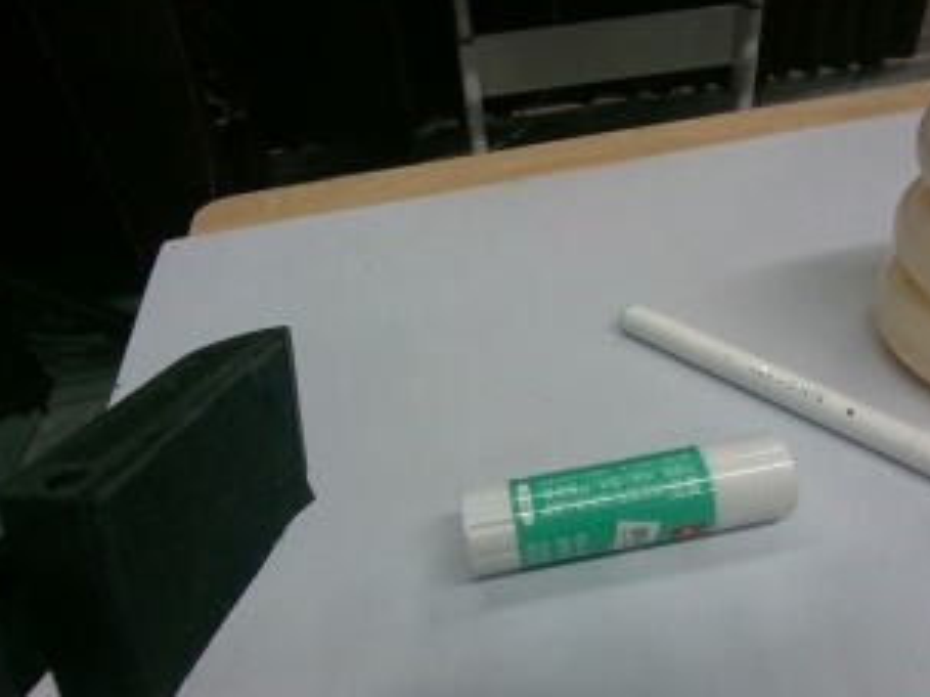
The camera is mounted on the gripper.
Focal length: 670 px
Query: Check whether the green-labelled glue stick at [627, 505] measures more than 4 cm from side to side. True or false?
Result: false
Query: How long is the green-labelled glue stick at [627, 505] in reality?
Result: approximately 9.6 cm
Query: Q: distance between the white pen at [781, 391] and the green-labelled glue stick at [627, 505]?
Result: approximately 8.4 cm
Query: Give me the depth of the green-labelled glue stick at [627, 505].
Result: approximately 18.7 cm
